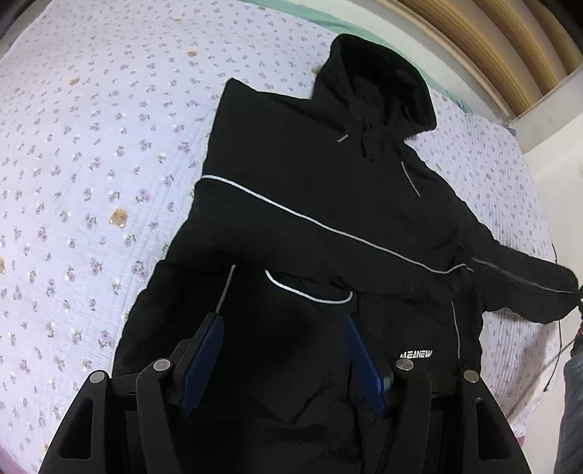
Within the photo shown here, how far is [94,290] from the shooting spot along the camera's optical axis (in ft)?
0.581

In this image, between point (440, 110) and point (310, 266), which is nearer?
point (310, 266)

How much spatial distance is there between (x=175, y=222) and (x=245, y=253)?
3.33 inches

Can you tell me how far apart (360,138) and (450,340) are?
38.9 centimetres

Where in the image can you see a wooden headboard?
(504, 40)

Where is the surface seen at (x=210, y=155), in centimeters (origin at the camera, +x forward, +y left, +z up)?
(24.3, 8.8, 9.0)

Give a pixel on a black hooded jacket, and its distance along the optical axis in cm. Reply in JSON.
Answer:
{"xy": [310, 191], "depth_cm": 29.6}

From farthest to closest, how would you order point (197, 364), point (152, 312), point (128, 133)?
point (128, 133)
point (152, 312)
point (197, 364)

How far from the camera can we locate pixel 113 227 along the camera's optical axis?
20.4cm

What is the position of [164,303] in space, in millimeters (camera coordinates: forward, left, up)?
(186, 113, -58)

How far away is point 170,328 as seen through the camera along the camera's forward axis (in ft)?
0.586

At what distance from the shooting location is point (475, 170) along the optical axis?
522mm

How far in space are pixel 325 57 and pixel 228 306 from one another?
21.80 inches

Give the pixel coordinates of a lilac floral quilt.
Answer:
(78, 164)

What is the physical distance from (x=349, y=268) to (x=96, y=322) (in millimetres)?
290

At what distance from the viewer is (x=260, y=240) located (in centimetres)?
23.7

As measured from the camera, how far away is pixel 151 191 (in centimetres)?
23.1

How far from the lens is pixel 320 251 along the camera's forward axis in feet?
0.876

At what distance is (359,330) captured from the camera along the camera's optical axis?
98 mm

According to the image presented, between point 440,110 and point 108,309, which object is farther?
point 440,110
